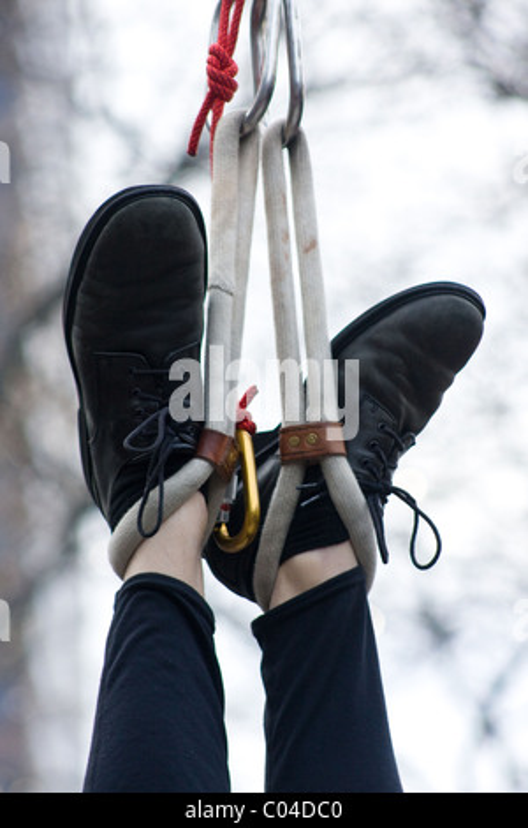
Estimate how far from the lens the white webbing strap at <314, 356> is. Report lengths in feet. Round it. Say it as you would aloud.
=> Five feet
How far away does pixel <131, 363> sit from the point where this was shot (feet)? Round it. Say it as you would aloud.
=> Five feet
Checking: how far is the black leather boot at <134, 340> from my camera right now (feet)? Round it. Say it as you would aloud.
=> Five feet
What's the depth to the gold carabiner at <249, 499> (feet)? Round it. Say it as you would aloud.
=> Five feet
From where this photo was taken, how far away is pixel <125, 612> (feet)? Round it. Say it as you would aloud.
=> Four feet
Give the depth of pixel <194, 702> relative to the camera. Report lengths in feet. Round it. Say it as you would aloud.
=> Four feet
